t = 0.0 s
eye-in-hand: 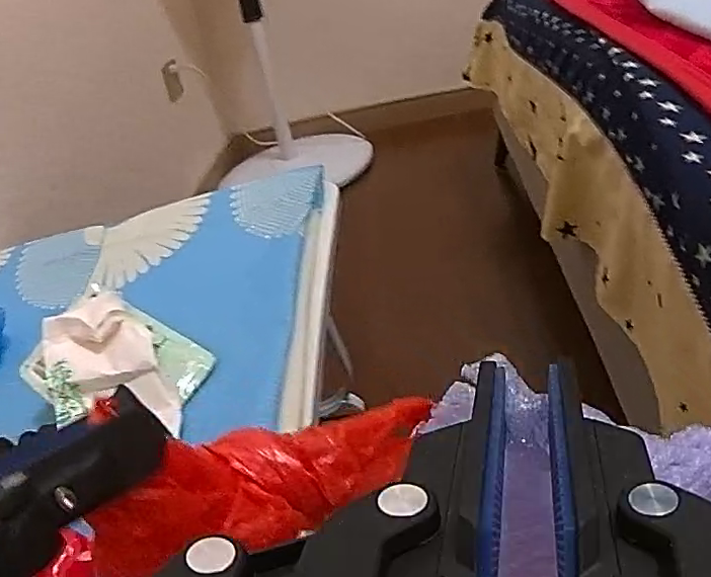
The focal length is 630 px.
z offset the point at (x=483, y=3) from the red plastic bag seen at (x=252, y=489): 51.2 inches.
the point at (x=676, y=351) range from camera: 13.1 inches.
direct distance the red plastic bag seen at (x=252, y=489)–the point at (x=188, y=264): 16.5 inches.
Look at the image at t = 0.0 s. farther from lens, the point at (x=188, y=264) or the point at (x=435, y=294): The point at (x=435, y=294).
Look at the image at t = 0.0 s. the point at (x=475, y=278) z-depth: 41.3 inches.
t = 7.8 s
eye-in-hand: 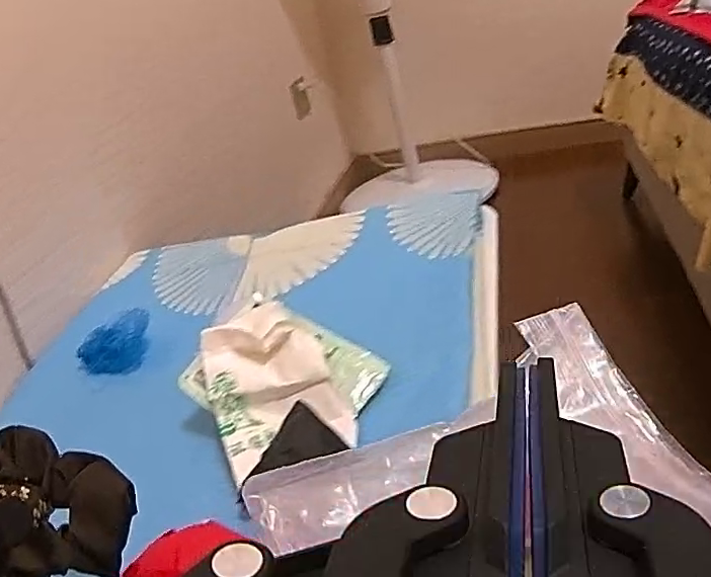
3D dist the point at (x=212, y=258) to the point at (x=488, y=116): 44.0 inches.
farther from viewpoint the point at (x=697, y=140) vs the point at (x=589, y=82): The point at (x=589, y=82).
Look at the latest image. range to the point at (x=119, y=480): 9.5 inches.
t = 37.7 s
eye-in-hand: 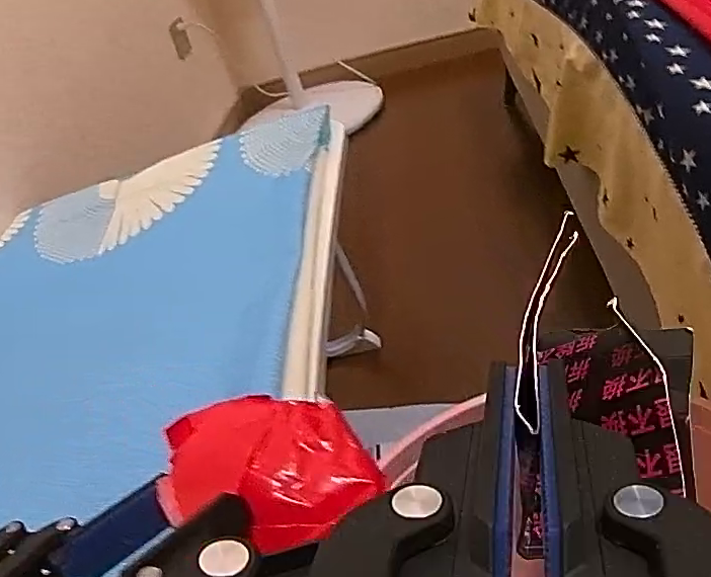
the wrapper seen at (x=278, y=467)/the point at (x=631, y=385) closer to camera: The point at (x=631, y=385).
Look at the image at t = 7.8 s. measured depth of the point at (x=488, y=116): 63.1 inches.
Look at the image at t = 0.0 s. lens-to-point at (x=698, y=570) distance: 2.3 inches.
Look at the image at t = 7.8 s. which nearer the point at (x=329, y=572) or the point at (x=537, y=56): The point at (x=329, y=572).
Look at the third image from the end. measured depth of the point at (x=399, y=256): 45.8 inches.
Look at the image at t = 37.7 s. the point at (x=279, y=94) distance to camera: 64.7 inches.
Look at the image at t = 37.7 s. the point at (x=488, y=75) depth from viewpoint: 58.0 inches.
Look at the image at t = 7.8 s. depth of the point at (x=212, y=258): 27.9 inches.
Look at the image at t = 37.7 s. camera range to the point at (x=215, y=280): 18.5 inches.
